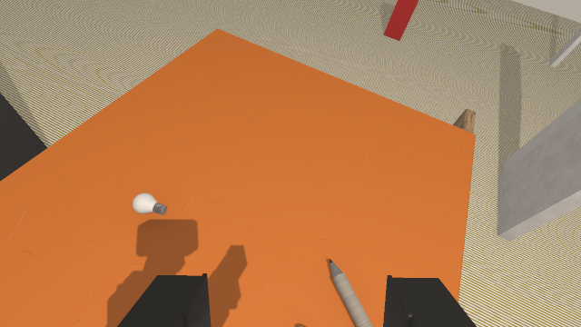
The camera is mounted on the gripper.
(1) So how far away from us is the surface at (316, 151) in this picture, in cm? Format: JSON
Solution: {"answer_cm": 45.0}
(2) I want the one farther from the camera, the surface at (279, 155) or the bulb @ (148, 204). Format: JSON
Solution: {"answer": "surface at (279, 155)"}
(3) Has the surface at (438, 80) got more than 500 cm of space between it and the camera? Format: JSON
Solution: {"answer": false}
